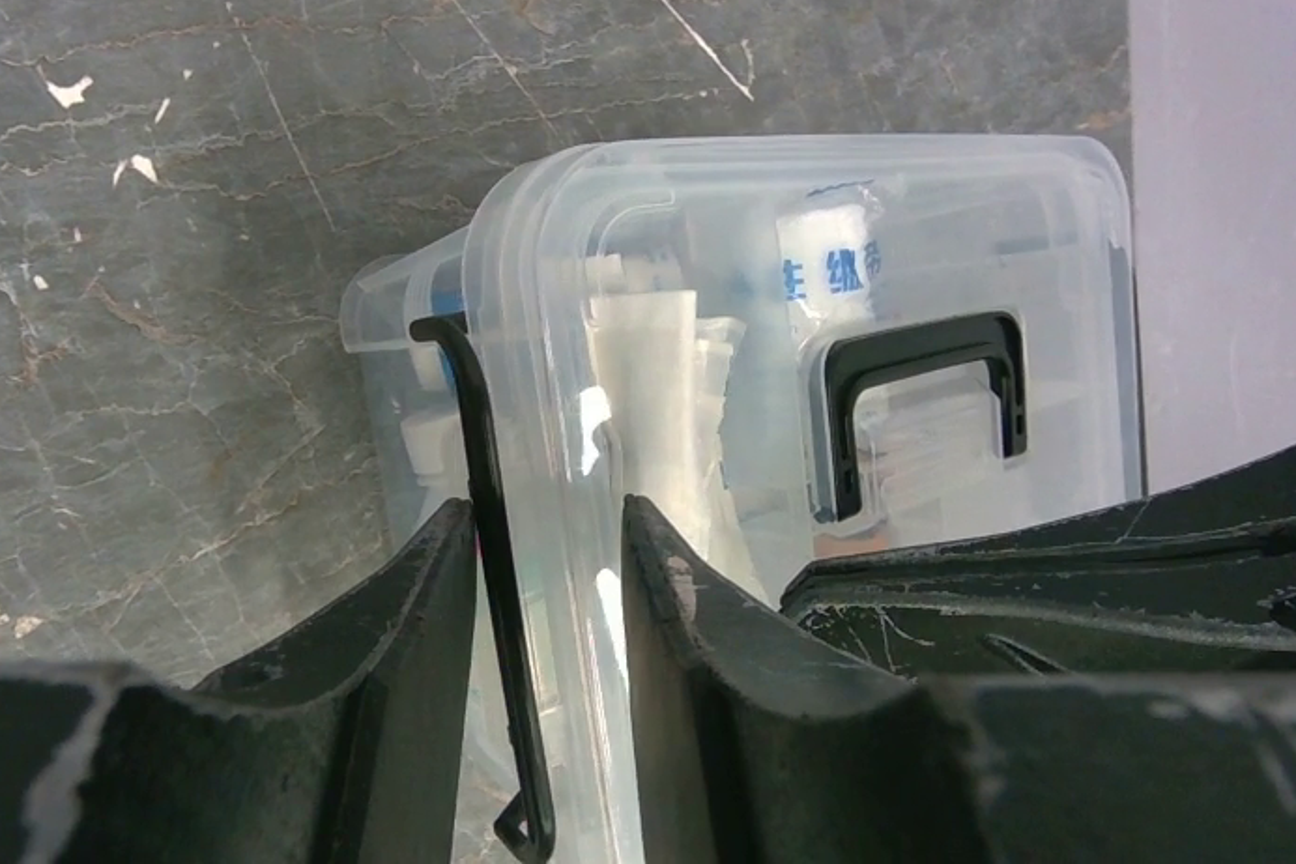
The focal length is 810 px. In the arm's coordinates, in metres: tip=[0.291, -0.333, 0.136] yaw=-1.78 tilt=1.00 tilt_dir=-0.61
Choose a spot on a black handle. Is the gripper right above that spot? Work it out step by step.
Black handle: pixel (883, 358)
Spot straight below the gripper: (546, 518)
Gap right in the image ≈ 0.085 m
Gap up in the image ≈ 0.032 m
Image right, in the arm's axes = (cos(yaw), sin(yaw)) = (cos(-1.78), sin(-1.78)) = (-0.208, -0.978)
Image up, in the arm's axes = (-sin(yaw), cos(yaw)) = (0.978, -0.208)
Move = gap right × image right + gap up × image up = 0.085 × (-0.208, -0.978) + 0.032 × (0.978, -0.208) = (0.014, -0.090) m
Target = tip + move = (0.291, -0.333) + (0.014, -0.090) = (0.305, -0.423) m
Length of the move = √(0.014² + (-0.090)²) = 0.091 m
Lined up (within 0.02 m)? 0.091 ≥ 0.02, so no
